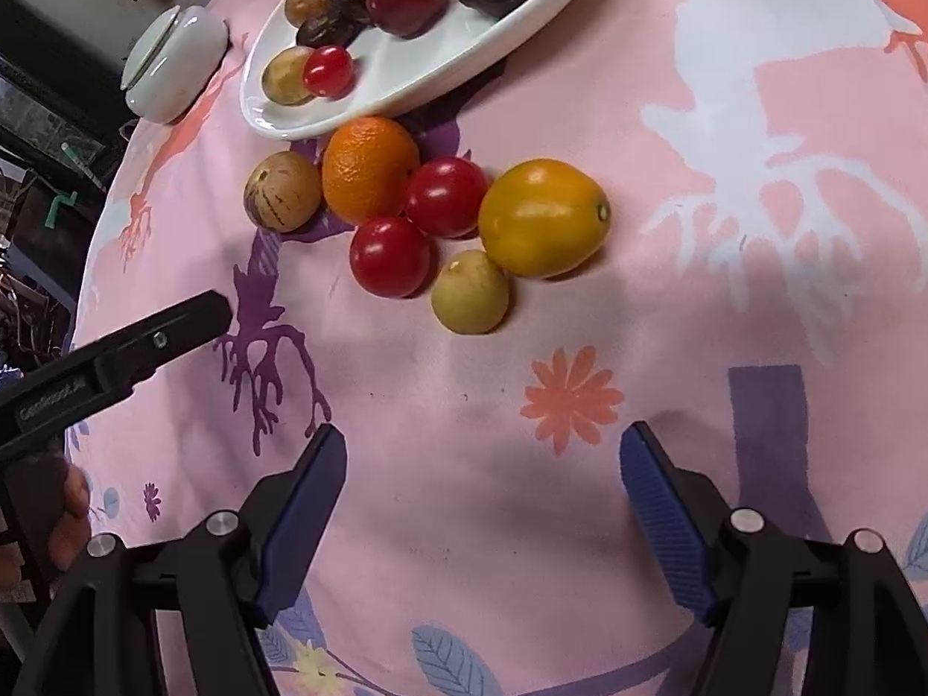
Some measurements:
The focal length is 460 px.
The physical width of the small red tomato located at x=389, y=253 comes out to 3.1 centimetres.
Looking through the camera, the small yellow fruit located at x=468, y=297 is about 14.3 centimetres away.
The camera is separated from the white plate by 16.1 centimetres.
